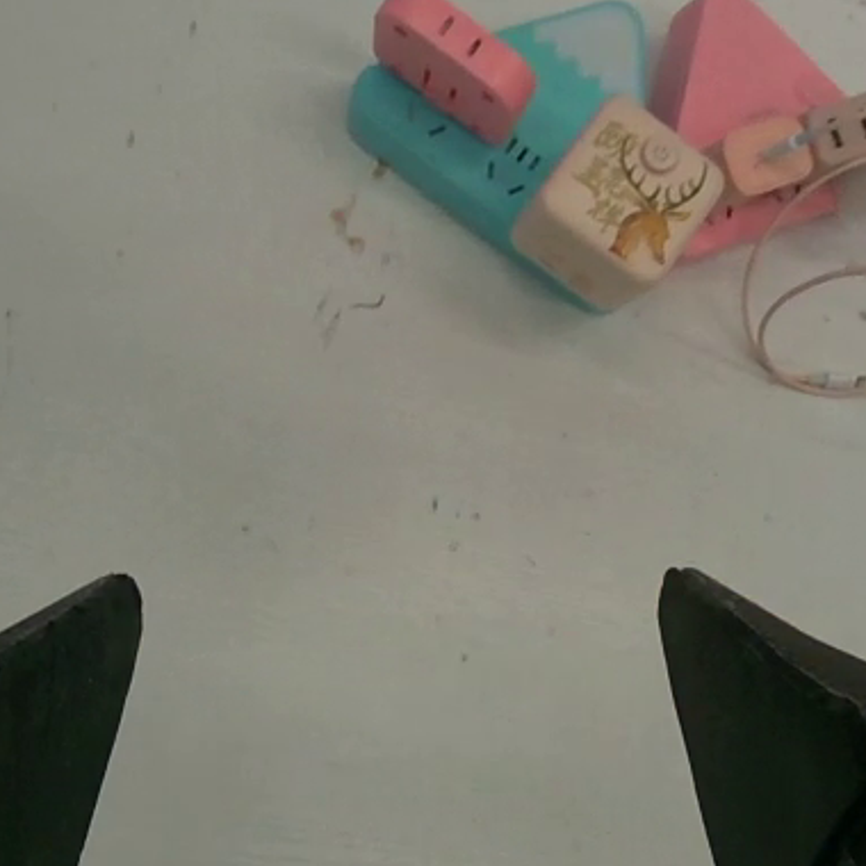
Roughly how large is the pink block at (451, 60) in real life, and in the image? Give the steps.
Physical size: about 6.3 cm
Opposite edges: (381, 8), (522, 113)
Size in the image = sqrt((522 - 381)^2 + (113 - 8)^2) = 176 px
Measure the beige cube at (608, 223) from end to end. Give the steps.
Physical size: about 6.9 cm
Opposite edges: (564, 283), (675, 135)
Size in the image = sqrt((675 - 564)^2 + (283 - 135)^2) = 185 px
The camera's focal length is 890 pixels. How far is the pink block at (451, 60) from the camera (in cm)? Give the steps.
Depth = focal length * physical size / size in the image = 890 * 6.3 / 176 = 31.9 cm
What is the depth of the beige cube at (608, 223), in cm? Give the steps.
Depth = focal length * physical size / size in the image = 890 * 6.9 / 185 = 33.2 cm
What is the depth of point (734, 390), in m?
0.42
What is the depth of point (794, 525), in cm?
41.3
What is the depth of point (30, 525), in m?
0.33
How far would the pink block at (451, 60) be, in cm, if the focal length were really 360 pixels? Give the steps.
Depth = focal length * physical size / size in the image = 360 * 6.3 / 176 = 12.9 cm
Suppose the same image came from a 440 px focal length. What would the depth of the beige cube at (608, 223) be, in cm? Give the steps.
Depth = focal length * physical size / size in the image = 440 * 6.9 / 185 = 16.4 cm
